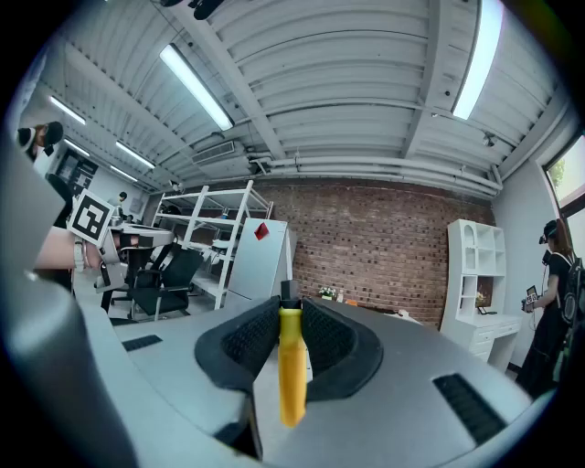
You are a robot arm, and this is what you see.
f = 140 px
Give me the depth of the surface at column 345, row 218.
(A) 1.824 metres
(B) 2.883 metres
A

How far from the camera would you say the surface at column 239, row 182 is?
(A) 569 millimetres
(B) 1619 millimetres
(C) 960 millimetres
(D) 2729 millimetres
D

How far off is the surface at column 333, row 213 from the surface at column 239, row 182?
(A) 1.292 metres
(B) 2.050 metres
B

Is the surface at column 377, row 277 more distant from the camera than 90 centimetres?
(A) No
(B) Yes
B

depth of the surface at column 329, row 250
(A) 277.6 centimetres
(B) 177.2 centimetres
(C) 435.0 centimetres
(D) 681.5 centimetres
B

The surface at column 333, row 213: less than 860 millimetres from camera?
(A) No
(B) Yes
A

